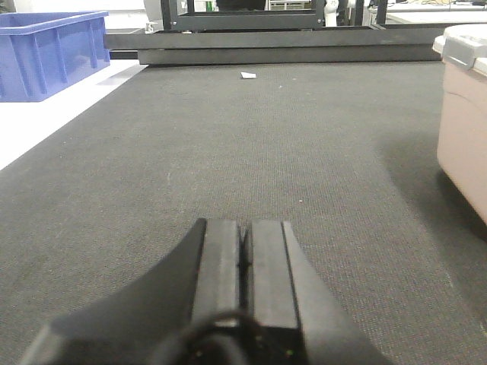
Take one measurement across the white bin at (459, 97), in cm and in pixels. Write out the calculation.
Real size ≈ 16.3 cm
Edges: (459, 26), (459, 190)
Size in pixels = 190 - 26 = 164 px
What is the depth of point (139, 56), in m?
1.014
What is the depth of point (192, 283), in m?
0.079
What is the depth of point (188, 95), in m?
0.763
